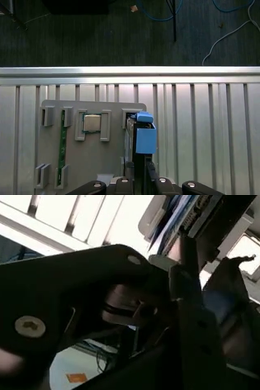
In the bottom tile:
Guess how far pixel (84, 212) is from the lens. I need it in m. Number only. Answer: 0.331
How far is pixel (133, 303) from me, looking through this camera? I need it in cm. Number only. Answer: 11.2
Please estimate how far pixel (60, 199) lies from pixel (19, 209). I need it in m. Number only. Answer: 0.046
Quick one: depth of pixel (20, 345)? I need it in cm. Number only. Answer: 7.2
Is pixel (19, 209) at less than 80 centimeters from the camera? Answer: yes
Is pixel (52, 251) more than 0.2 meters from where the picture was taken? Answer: yes
